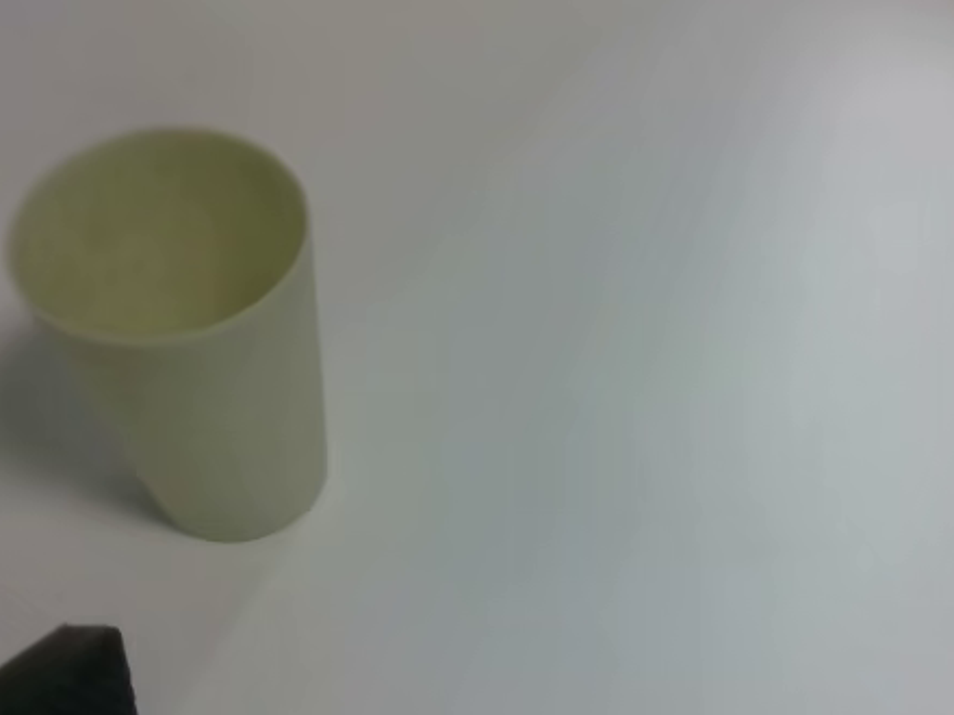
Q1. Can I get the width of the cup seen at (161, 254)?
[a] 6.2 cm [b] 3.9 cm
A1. a

